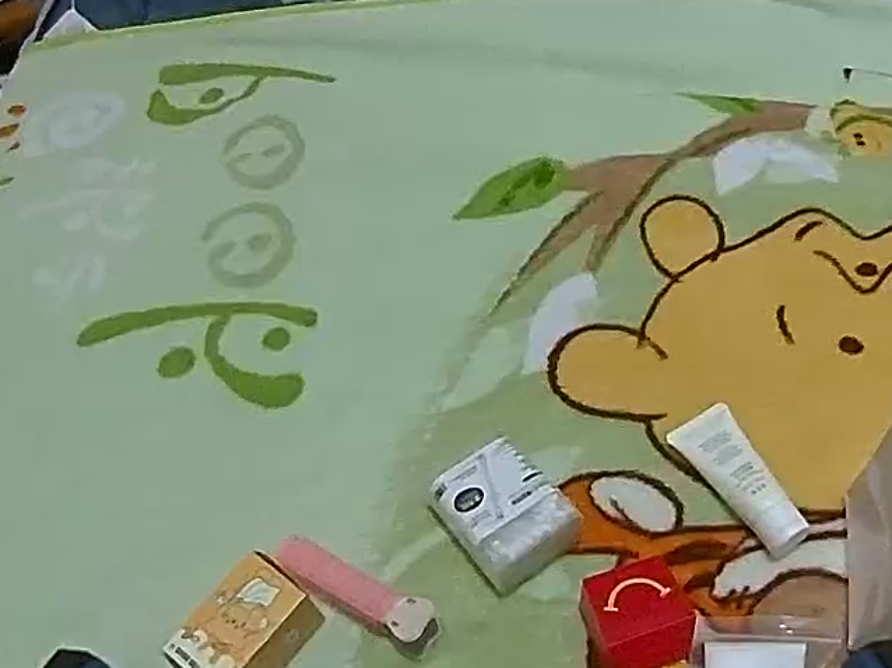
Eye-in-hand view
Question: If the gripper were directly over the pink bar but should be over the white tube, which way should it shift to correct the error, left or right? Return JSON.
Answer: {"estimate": "right"}

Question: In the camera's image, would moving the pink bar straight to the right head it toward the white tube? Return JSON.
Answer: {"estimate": "yes"}

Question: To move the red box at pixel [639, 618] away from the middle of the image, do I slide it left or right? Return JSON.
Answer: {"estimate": "right"}

